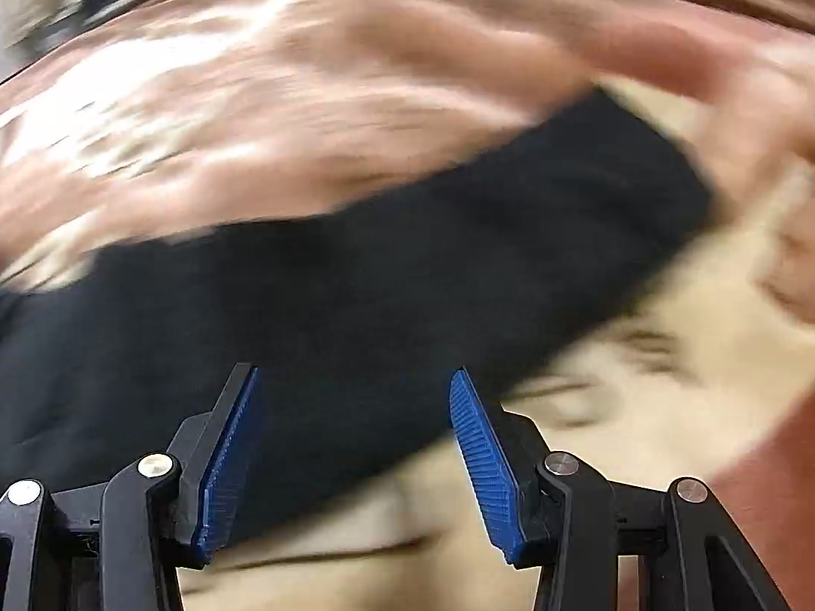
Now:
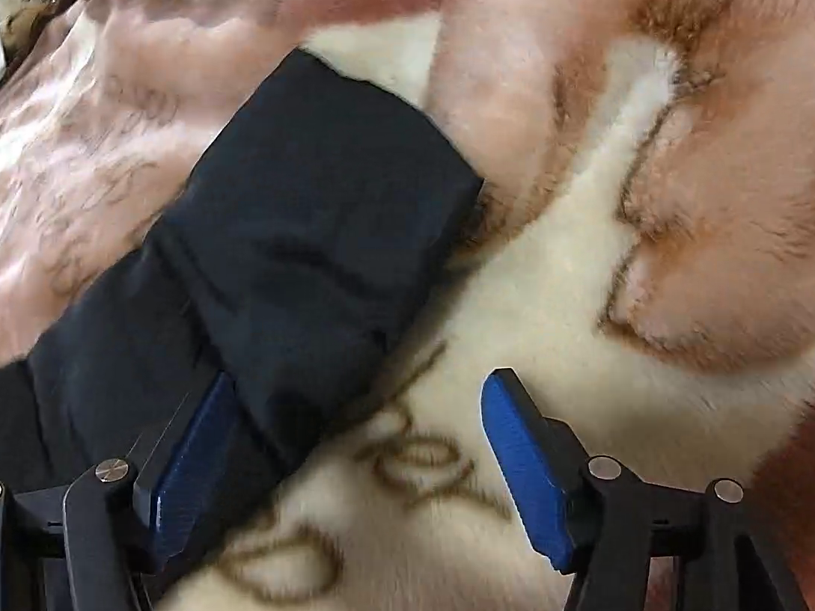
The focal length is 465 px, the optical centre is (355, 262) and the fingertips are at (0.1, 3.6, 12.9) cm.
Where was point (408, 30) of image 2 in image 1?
[673, 100]
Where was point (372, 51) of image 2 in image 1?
[648, 104]
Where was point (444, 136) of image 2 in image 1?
[692, 171]
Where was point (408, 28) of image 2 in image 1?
[674, 99]
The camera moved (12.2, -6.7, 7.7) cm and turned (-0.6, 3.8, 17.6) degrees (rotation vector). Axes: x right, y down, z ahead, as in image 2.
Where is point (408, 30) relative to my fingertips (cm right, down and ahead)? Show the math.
In image 1: (673, 100)
Lens distortion: too large to triangulate
Depth by eye: about 15.2 cm
Right of the camera: about 1.9 cm
Down from the camera: about -8.4 cm
Offset = (right, down, depth) - fingertips = (1.9, -8.4, 15.2) - (0.1, 3.6, 12.9) = (1.8, -12.0, 2.3) cm
Between the fingers? no
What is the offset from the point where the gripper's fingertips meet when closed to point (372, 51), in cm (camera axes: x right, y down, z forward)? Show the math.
In image 1: (648, 104)
Lens distortion: too large to triangulate
Depth by eye: about 16.7 cm
Right of the camera: about 0.6 cm
Down from the camera: about -8.2 cm
Offset = (right, down, depth) - fingertips = (0.6, -8.2, 16.7) - (0.1, 3.6, 12.9) = (0.5, -11.8, 3.8) cm
Between the fingers? no
